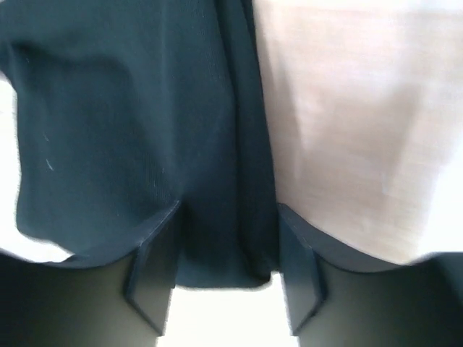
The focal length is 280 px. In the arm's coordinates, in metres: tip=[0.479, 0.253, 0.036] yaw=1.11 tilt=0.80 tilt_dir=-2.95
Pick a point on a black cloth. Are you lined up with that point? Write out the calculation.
Black cloth: at (142, 115)
Spot straight below the gripper: (227, 207)
Gap right in the picture: about -0.054 m
Gap up in the picture: about 0.046 m
Picture right, in the arm's axes = (cos(yaw), sin(yaw)) = (cos(1.11), sin(1.11)) = (0.445, 0.896)
Picture up, in the arm's axes = (-sin(yaw), cos(yaw)) = (-0.896, 0.445)
Move = gap right * picture right + gap up * picture up = -0.054 * (0.445, 0.896) + 0.046 * (-0.896, 0.445) = (-0.065, -0.028) m
Goal = tip + move = (0.479, 0.253) + (-0.065, -0.028) = (0.414, 0.225) m
Distance to move = sqrt((-0.065)^2 + (-0.028)^2) = 0.071 m
Lined up (within 0.02 m)? 0.071 >= 0.02, so no
